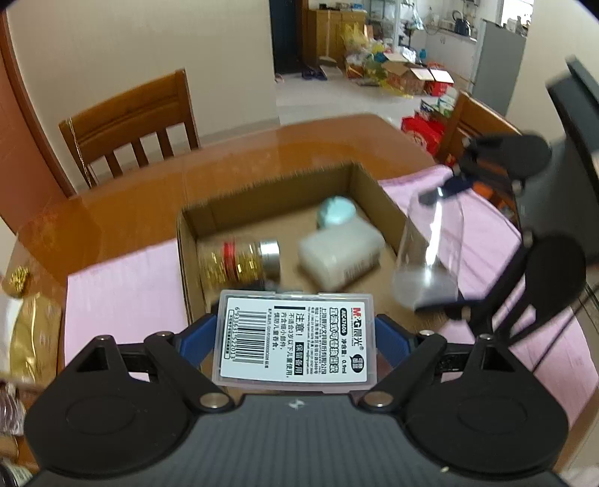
Does the open cardboard box at x=188, y=262 lie farther from the camera than the surface at x=138, y=73? (yes/no) Answer: No
From this vantage point, how far off is the surface at x=162, y=100 in inches? Answer: About 24.0 inches
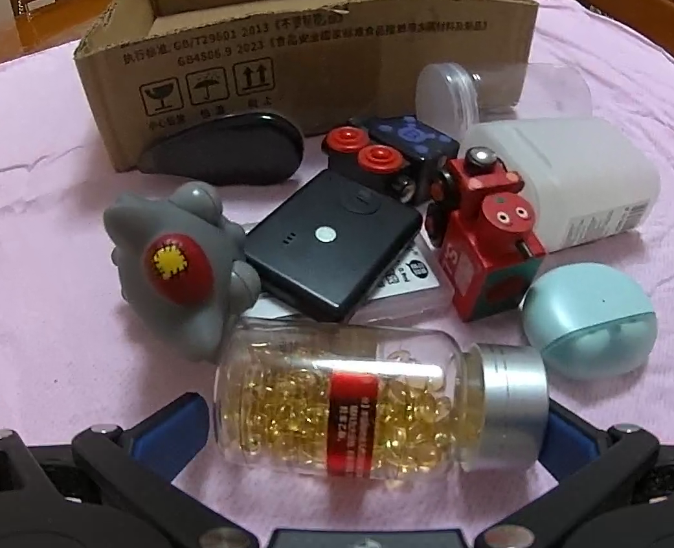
Does the black oval case at x=223, y=150 lie farther from the camera than the black power bank at x=330, y=244? (yes/no) Answer: Yes
From this vantage point, how far off is the open cardboard box at x=307, y=63 in inches? Answer: About 8.9 inches
